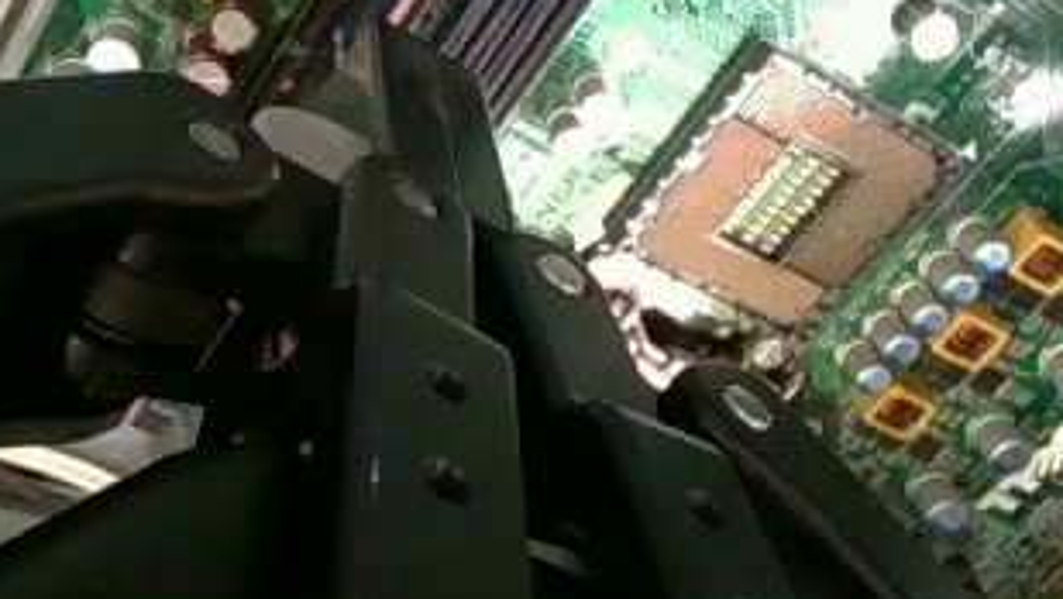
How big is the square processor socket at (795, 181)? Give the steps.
Actual span ~ 4.1 cm
Edge pixels: (717, 295), (854, 97)
Span in the image = sqrt((854 - 717)**2 + (295 - 97)**2) = 241 px
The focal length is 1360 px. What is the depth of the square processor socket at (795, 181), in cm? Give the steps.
Depth = focal length * actual span / span in the image = 1360 * 4.1 / 241 = 23.1 cm
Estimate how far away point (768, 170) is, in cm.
22.1
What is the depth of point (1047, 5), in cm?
20.9
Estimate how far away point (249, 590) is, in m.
0.078
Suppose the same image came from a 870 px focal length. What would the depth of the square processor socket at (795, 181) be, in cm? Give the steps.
Depth = focal length * actual span / span in the image = 870 * 4.1 / 241 = 14.8 cm
